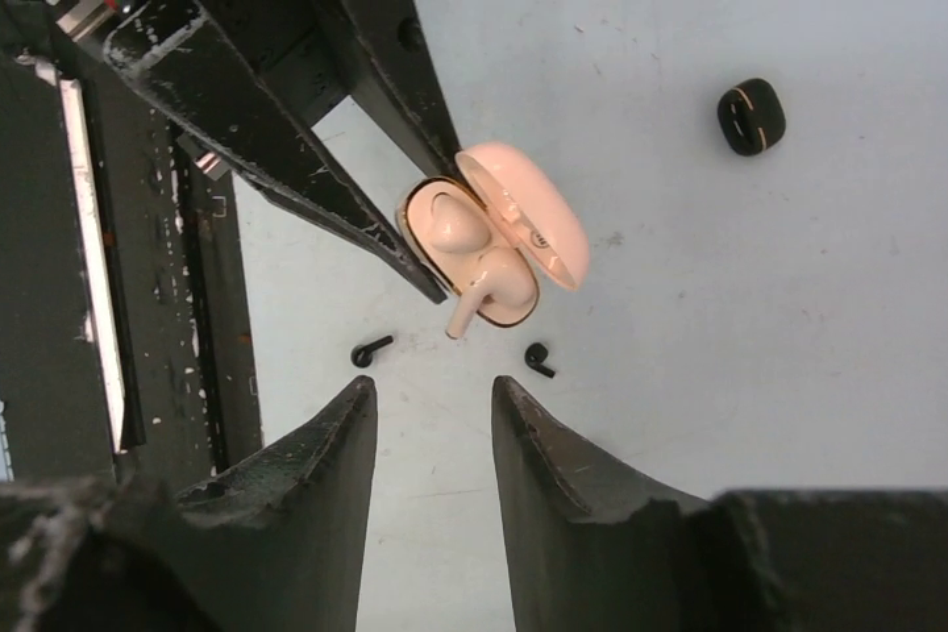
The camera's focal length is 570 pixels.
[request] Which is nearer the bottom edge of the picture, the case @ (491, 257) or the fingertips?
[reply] the fingertips
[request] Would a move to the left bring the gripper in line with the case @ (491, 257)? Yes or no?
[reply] no
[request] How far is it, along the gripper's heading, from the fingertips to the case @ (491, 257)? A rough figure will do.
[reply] 4 centimetres
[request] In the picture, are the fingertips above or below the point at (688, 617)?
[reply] above
